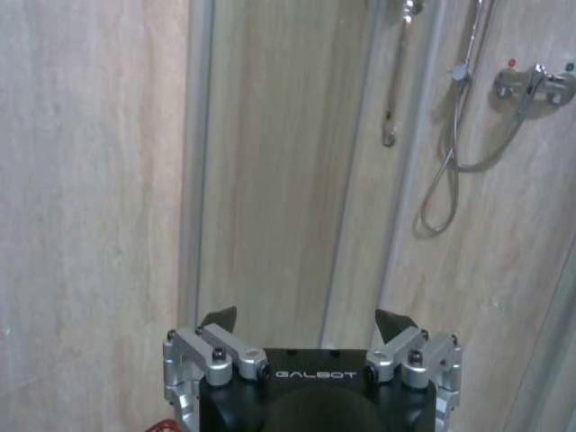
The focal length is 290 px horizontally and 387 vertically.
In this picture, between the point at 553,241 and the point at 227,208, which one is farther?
the point at 553,241

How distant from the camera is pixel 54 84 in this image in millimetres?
502

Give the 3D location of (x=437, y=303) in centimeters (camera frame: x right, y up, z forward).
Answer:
(59.4, -25.4, 120.3)

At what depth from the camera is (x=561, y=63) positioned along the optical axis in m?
0.93

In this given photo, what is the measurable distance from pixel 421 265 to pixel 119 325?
108.5 cm

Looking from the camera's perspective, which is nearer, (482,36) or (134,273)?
(134,273)

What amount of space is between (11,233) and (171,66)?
1.231 ft

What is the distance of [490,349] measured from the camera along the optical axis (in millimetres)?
1110

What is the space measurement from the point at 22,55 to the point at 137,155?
21.2 cm

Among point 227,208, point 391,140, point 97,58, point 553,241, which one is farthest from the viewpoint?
point 553,241

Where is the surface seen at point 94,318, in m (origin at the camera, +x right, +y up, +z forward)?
(-0.433, -0.160, 0.643)

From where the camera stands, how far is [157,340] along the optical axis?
0.78m

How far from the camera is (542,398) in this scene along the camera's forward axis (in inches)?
40.66

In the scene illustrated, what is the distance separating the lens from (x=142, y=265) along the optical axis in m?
0.70

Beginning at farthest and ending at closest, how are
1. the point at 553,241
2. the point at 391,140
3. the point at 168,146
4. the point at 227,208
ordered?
the point at 553,241, the point at 227,208, the point at 168,146, the point at 391,140

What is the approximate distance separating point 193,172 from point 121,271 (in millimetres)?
232

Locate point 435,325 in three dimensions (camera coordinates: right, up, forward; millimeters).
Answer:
(588, -323, 1213)

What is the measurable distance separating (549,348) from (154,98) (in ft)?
4.43

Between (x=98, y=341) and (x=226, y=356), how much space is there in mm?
669

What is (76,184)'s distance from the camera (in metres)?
0.56

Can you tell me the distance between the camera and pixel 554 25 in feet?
3.06

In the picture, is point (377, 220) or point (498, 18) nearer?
point (377, 220)

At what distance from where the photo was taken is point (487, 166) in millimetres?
1063
